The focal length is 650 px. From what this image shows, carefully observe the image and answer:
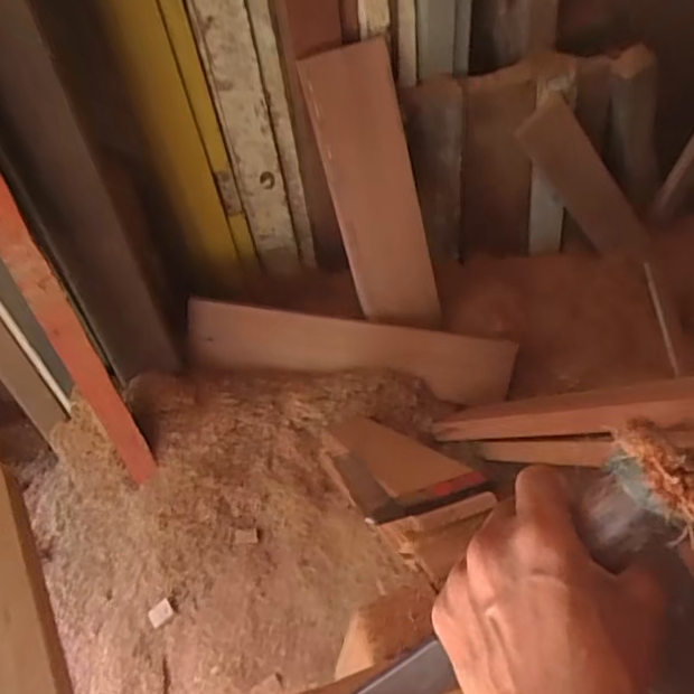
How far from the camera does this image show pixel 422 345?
3.997 feet

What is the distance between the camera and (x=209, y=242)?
4.032ft

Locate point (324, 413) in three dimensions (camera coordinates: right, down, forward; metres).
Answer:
(-0.043, 0.124, 1.198)

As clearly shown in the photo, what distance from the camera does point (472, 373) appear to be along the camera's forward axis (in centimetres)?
124.1

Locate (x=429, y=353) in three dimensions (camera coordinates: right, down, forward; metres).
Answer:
(0.156, 0.012, 1.227)

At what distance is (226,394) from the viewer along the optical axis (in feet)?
3.79

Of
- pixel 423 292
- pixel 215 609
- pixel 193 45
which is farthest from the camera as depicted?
pixel 423 292

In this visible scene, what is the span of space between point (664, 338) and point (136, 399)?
3.462 feet

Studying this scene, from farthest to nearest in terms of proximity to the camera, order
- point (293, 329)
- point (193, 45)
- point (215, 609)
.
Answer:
point (293, 329) > point (215, 609) > point (193, 45)

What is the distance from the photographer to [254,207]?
1.21 meters

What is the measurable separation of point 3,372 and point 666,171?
1.34m

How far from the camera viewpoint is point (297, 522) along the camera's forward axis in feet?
3.78

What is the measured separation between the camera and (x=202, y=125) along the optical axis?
3.531ft

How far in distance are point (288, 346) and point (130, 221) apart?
360mm

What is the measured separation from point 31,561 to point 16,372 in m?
0.66

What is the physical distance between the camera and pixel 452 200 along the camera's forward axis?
1.27m

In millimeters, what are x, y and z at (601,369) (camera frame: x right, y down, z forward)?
(532, 48, 1349)

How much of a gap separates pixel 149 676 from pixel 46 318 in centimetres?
61.4

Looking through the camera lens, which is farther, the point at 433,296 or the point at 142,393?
the point at 433,296

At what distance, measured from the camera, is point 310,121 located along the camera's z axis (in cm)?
108.4

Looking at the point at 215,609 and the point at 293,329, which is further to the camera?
the point at 293,329

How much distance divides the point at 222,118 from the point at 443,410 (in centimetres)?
65.7

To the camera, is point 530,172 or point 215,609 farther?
point 530,172
